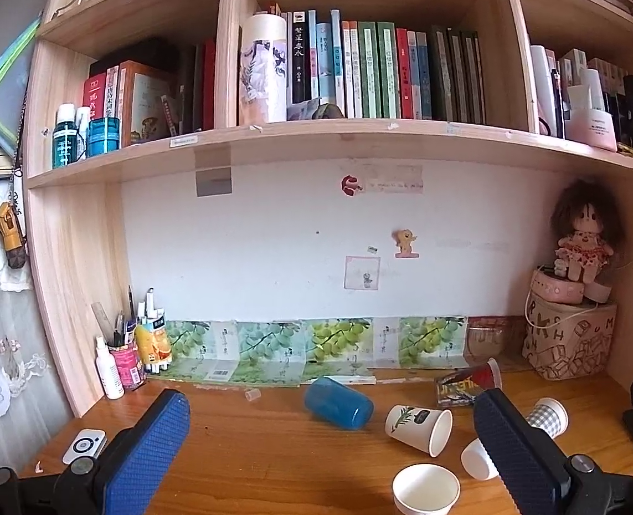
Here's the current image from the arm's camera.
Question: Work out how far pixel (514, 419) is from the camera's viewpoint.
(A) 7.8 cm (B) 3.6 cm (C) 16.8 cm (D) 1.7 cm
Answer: A

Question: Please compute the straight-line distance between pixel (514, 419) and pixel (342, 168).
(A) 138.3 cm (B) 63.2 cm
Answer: B

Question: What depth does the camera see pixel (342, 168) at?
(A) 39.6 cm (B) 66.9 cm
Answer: B

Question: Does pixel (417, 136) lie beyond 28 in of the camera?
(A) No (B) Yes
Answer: A

